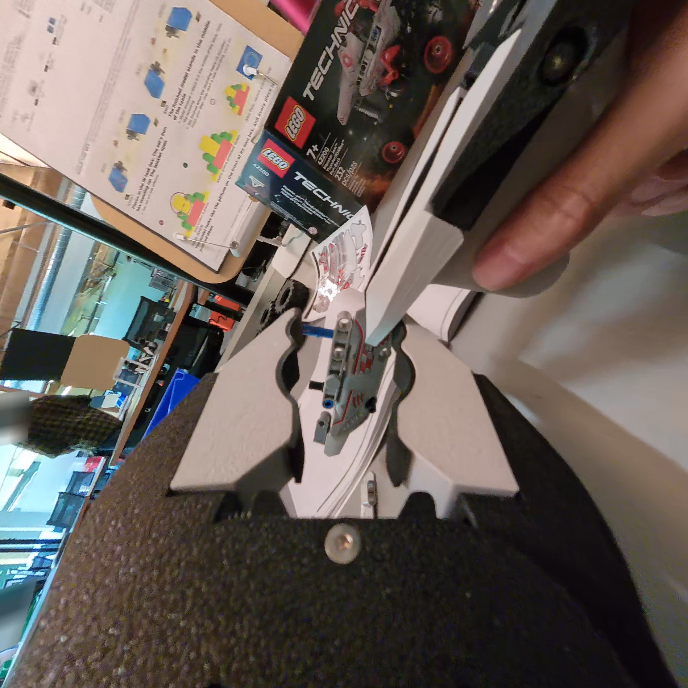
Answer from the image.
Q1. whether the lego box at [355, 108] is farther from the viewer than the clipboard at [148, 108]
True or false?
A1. false

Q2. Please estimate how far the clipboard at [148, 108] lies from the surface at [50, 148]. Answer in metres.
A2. Looks like 0.156 m.

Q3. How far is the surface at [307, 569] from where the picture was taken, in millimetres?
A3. The surface at [307, 569] sits about 47 mm away.

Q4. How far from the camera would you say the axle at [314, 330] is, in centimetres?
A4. Its depth is about 13.8 cm.

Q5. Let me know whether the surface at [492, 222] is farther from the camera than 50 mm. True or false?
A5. true

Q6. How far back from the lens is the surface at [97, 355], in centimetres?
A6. It's roughly 162.5 cm from the lens.

